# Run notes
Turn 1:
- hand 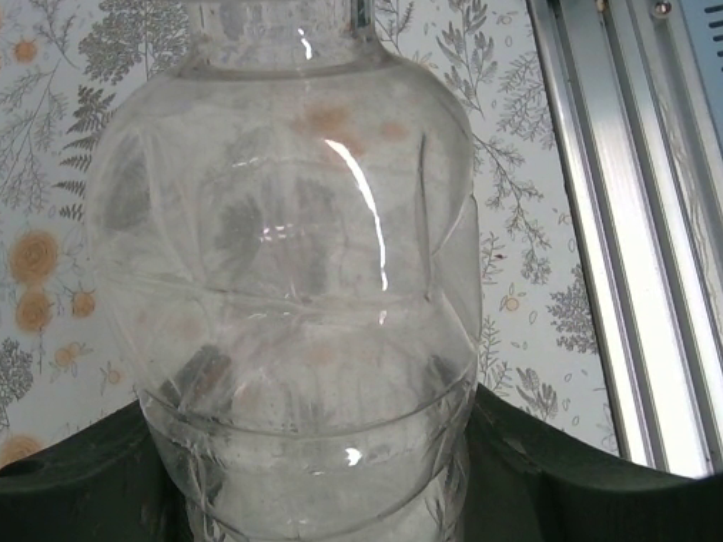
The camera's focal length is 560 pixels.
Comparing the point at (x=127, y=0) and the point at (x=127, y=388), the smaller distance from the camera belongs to the point at (x=127, y=388).
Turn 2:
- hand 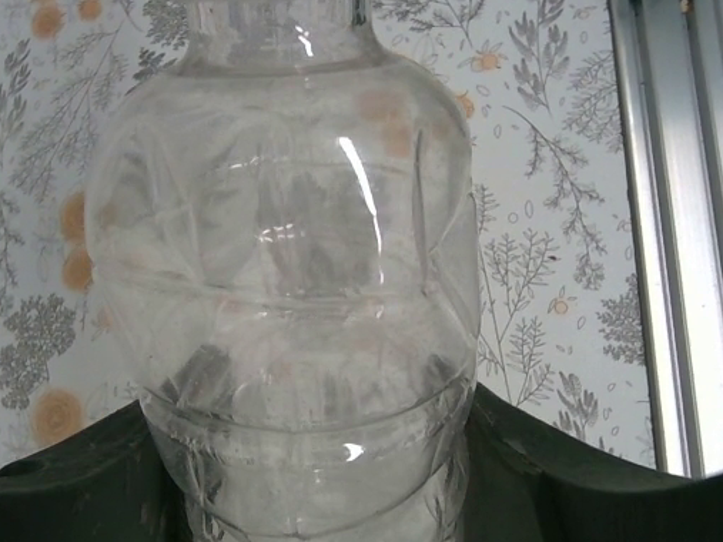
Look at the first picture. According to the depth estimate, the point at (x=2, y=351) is 0.376 m from the camera.
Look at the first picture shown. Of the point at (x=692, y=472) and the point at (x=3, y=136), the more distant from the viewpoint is the point at (x=3, y=136).
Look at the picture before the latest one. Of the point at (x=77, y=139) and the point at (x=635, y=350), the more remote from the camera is the point at (x=77, y=139).
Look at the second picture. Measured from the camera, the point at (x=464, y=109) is 0.379 m away.
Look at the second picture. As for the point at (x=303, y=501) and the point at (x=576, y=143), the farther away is the point at (x=576, y=143).
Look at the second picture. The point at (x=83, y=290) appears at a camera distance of 0.387 m.
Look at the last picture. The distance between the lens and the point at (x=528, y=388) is 0.335 m.
